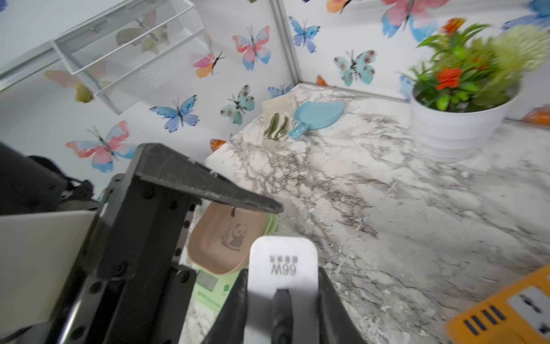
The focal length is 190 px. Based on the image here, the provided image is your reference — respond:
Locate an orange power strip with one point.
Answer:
(506,306)

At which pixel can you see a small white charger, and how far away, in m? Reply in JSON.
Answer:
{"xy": [282, 262], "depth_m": 0.078}

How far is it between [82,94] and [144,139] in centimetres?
16.5

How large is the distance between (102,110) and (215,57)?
349 millimetres

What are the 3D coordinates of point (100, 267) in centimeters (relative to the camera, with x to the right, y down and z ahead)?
(-7.2, 3.7, 7.8)

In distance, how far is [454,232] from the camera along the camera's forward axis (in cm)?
28.1

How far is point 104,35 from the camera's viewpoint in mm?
437

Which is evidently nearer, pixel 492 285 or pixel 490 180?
pixel 492 285

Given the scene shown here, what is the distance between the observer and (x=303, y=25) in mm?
633

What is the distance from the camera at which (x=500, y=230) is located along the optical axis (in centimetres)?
26.4

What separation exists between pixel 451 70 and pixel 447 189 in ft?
0.57

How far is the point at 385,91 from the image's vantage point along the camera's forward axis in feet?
1.80

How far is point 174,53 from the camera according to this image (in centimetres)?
42.3

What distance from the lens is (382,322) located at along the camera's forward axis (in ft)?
0.82

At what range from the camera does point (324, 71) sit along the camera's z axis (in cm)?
68.3

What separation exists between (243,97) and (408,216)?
2.052ft

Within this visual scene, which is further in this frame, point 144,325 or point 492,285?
point 492,285

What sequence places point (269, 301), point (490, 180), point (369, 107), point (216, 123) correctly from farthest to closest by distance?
point (216, 123) > point (369, 107) > point (490, 180) > point (269, 301)

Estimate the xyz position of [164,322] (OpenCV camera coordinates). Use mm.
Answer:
(-62, 79, 107)

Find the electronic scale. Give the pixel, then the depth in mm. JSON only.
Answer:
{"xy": [216, 289], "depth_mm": 336}
